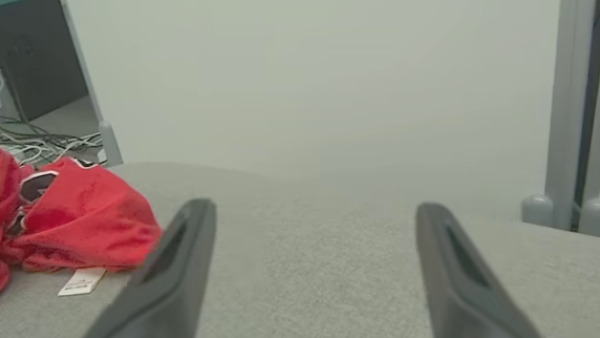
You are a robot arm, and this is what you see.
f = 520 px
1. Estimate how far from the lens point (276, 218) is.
0.447 m
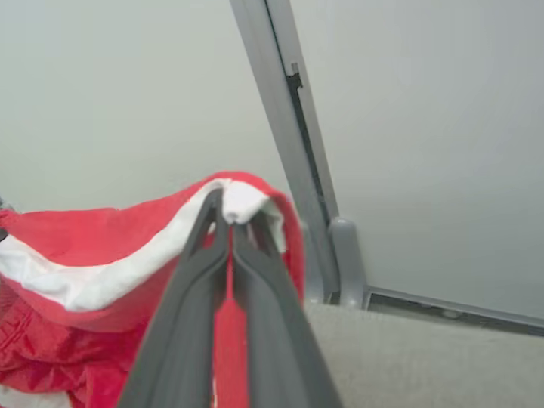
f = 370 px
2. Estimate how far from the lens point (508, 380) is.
0.268 m
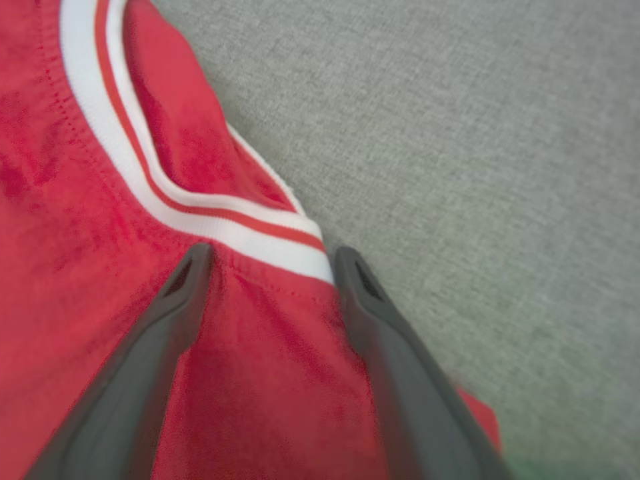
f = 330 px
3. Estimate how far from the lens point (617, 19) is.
0.125 m
